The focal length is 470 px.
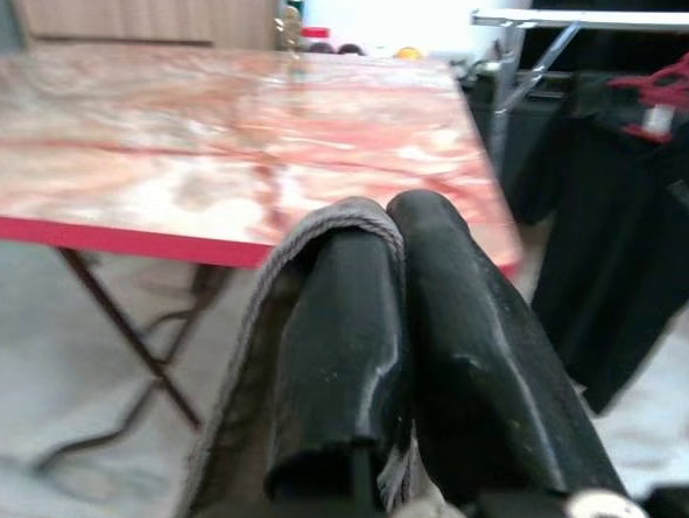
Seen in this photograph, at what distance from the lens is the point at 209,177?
352 mm

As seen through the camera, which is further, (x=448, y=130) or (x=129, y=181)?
(x=448, y=130)

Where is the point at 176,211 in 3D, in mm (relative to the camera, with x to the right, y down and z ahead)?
(-112, -31, 299)

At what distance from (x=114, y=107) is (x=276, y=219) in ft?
1.20

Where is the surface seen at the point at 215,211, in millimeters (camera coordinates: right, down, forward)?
(-87, -32, 303)

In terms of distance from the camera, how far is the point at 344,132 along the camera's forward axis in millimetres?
479

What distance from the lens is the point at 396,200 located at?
93mm

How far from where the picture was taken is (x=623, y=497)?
6.2 centimetres

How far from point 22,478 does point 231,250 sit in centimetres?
94.3

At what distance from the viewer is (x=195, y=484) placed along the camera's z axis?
85mm

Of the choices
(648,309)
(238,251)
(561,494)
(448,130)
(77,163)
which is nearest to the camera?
(561,494)

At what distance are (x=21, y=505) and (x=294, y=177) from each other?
2.978ft

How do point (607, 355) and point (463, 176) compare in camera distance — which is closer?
point (463, 176)

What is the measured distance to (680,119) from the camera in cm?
76.9

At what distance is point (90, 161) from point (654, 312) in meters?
0.91

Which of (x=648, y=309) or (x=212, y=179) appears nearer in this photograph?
(x=212, y=179)

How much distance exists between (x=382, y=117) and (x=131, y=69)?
48.6 centimetres

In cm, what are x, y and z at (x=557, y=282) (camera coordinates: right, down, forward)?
(43.2, 4.8, 95.4)

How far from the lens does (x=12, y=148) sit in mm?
387

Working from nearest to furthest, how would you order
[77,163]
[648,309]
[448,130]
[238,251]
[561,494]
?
[561,494] → [238,251] → [77,163] → [448,130] → [648,309]

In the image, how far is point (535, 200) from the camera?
95.2 centimetres

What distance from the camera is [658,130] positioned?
78.9 centimetres

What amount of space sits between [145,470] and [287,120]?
2.625 ft
